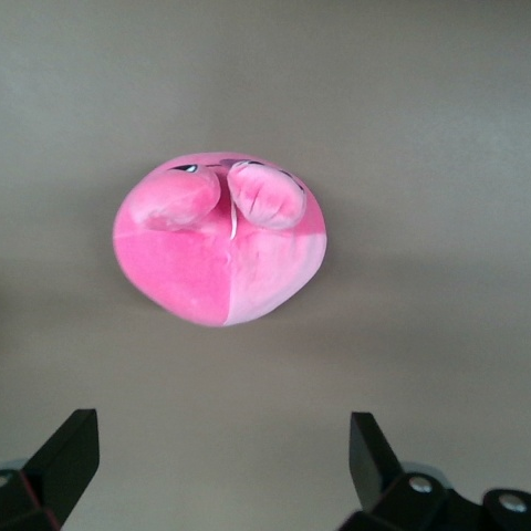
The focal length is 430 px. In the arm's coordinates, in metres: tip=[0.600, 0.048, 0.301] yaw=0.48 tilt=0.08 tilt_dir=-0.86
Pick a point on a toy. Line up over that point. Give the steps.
Toy: at (221, 231)
Where the gripper would land: (236, 305)
Error right in the picture ≈ -0.009 m
Error up in the picture ≈ 0.057 m
Picture right, in the arm's axes = (cos(yaw), sin(yaw)) = (cos(0.48), sin(0.48)) = (0.887, 0.462)
Picture up, in the arm's axes = (-sin(yaw), cos(yaw)) = (-0.462, 0.887)
Move = error right × picture right + error up × picture up = -0.009 × (0.887, 0.462) + 0.057 × (-0.462, 0.887) = (-0.034, 0.046) m
Target = tip + move = (0.600, 0.048) + (-0.034, 0.046) = (0.566, 0.094) m
Length of the move = √((-0.034)² + 0.046²) = 0.057 m
Already lined up (within 0.02 m)? 0.057 ≥ 0.02, so no
